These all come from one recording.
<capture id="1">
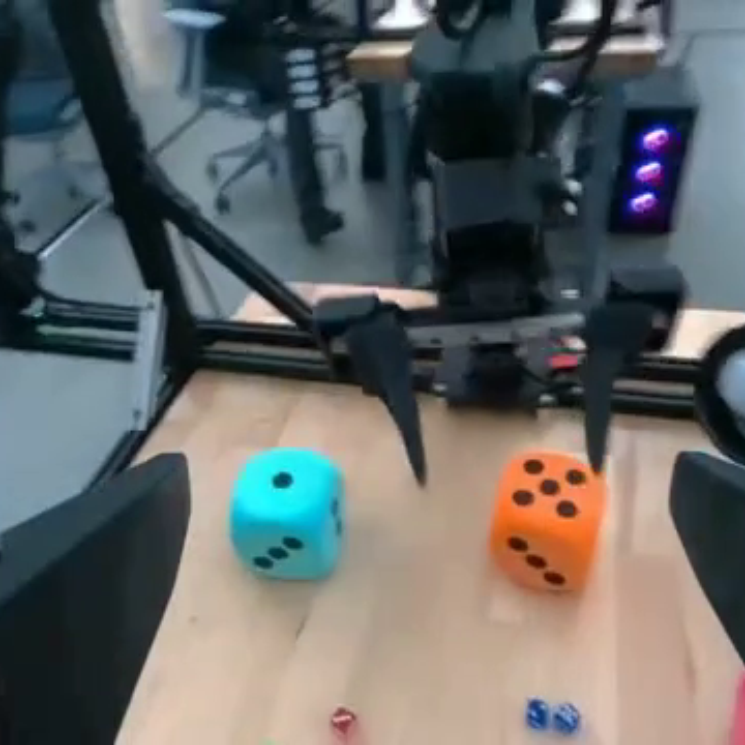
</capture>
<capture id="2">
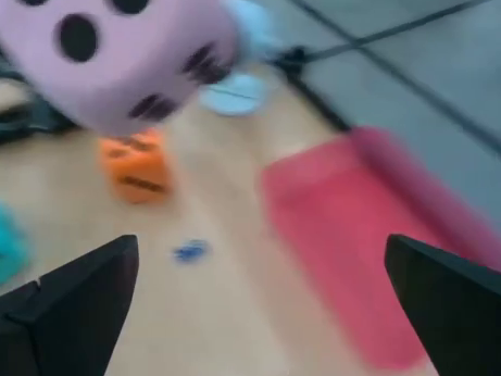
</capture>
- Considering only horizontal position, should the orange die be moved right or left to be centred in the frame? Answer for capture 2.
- right
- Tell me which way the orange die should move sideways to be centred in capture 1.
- left
